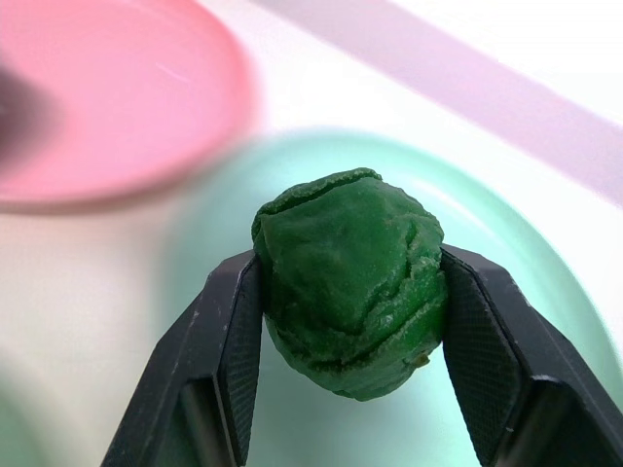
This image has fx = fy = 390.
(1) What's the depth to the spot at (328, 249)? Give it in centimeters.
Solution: 8.1 centimeters.
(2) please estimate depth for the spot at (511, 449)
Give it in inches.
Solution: 2.5 inches.
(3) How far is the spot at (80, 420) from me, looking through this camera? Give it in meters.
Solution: 0.112 meters.
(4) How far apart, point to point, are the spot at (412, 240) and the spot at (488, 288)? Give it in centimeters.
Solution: 1.8 centimeters.
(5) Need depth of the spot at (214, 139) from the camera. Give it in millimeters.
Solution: 192 millimeters.
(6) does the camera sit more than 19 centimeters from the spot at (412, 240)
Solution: No.
